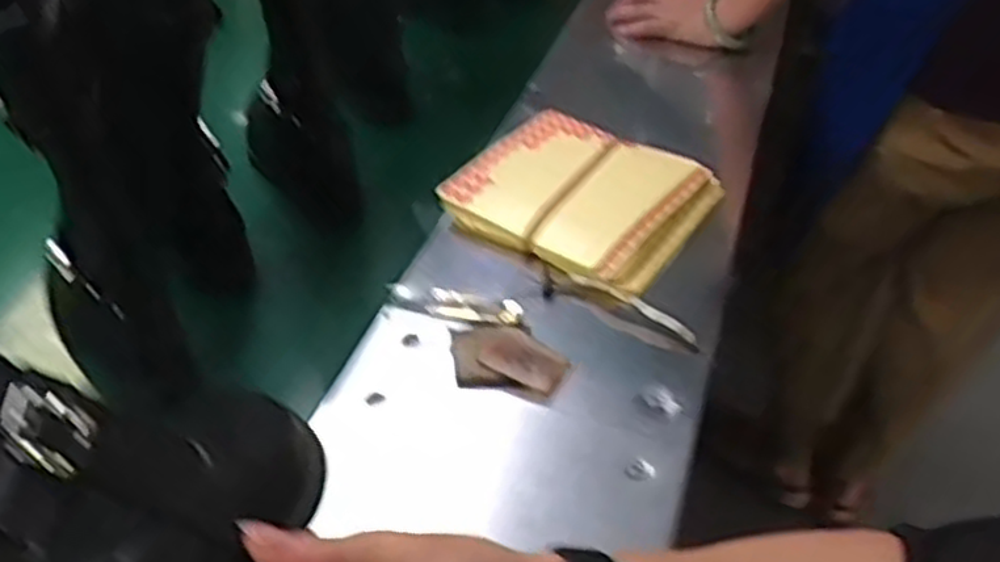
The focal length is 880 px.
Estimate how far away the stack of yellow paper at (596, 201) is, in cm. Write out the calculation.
Endpoints: (472, 158), (691, 236)
Physical size ≈ 20.0 cm
Size in the image = √((691 - 472)² + (236 - 158)²) = 232 px
Distance from the camera = focal length × physical size / size in the image = 880 × 20.0 / 232 = 75.9 cm
